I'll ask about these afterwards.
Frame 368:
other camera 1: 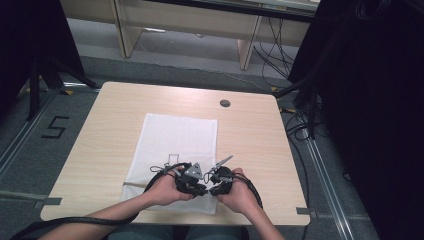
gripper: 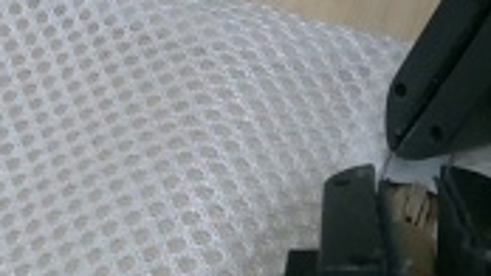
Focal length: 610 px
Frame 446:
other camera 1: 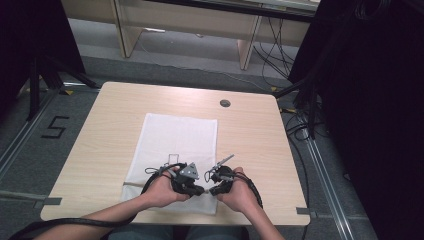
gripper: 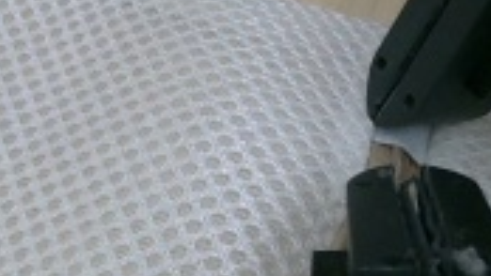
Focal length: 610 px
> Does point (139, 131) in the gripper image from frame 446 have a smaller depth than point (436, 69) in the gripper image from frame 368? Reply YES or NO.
NO
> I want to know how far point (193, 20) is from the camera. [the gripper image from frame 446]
147 mm
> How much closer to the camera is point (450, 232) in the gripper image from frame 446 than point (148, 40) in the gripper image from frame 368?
62 mm
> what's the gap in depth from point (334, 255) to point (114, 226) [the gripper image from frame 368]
44 mm
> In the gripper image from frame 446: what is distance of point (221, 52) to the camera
142 mm
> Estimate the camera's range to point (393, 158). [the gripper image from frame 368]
113 mm
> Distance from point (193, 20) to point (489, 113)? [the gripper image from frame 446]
71 mm
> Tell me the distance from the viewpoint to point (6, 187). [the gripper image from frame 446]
129 mm
